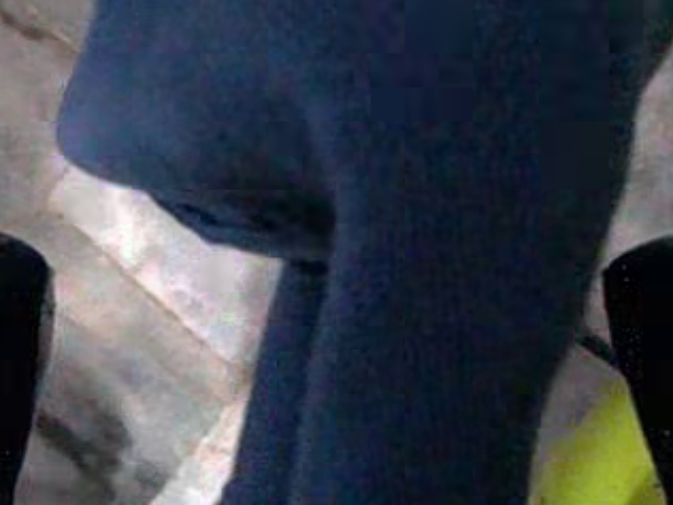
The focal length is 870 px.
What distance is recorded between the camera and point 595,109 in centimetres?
6.9

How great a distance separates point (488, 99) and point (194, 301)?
2.422ft

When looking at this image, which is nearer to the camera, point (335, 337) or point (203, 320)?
point (335, 337)

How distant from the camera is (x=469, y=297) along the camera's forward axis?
0.066m

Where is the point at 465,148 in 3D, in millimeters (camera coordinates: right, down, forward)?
(10, -8, 68)

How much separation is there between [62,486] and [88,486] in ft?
0.068

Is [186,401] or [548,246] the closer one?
[548,246]

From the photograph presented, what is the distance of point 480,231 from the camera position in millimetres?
66

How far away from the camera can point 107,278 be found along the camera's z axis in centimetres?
78.7

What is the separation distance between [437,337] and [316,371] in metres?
0.011

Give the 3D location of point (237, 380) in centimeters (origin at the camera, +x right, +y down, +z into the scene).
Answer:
(-8.9, 11.2, 76.3)

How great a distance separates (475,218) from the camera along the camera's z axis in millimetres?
67

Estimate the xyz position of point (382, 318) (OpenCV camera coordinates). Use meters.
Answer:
(0.003, 0.005, 0.067)

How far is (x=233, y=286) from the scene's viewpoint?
801 mm

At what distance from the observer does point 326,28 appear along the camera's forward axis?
2.86 inches

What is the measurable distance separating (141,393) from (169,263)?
0.417ft

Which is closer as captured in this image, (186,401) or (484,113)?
(484,113)

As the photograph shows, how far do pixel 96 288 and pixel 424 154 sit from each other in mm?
748

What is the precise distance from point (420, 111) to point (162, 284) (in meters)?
0.744

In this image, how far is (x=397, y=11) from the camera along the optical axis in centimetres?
6.9

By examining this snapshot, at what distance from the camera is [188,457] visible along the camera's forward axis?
727 millimetres
